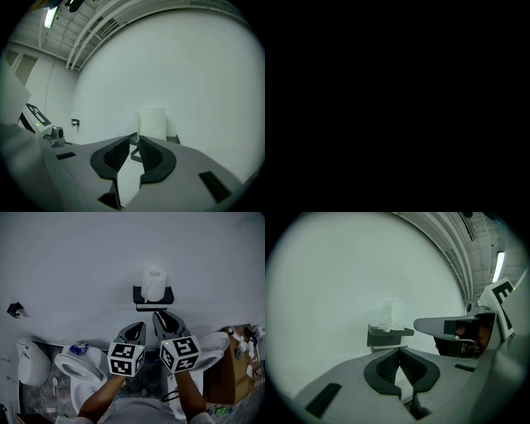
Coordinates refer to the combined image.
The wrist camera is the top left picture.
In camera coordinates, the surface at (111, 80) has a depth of 18 in.
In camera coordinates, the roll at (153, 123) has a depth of 7 in.
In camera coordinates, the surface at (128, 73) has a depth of 15 in.
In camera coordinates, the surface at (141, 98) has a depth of 12 in.
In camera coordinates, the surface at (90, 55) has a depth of 45 in.
